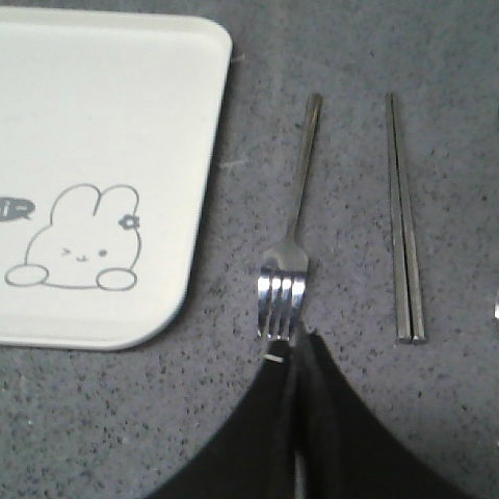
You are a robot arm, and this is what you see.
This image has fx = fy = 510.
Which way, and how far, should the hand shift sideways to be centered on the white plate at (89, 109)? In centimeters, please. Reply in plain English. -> The sideways correction needed to align the end effector with the white plate at (89, 109) is 13.7cm left.
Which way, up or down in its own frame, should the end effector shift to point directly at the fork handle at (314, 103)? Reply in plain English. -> In the end effector's frame, pointing straight at the fork handle at (314, 103) requires the gripper to move up.
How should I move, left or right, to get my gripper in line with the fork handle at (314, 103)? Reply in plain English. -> To bring the tool in line with the fork handle at (314, 103), nudge it right.
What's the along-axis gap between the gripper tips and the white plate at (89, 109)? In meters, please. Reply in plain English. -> The forward offset of the white plate at (89, 109) from the gripper's fingertips along the gripper's pointing direction is 0.250m.
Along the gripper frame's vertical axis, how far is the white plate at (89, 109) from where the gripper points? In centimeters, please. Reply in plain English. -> The up/down move of the end effector in its own frame that lines it up with the white plate at (89, 109) is 3.0cm up.
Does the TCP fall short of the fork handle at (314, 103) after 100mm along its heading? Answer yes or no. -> yes
